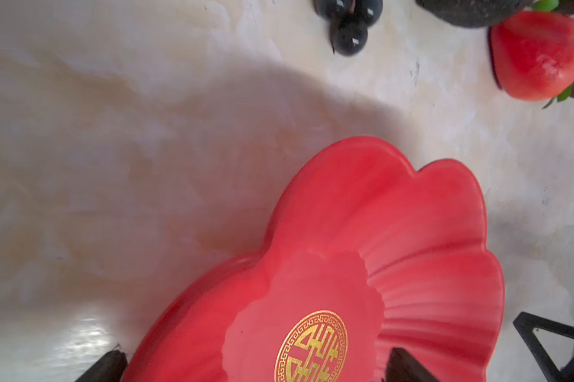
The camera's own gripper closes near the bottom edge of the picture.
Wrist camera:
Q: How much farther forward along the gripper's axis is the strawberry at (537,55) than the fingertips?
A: 188 millimeters
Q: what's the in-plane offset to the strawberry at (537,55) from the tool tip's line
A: right 221 millimeters / up 81 millimeters
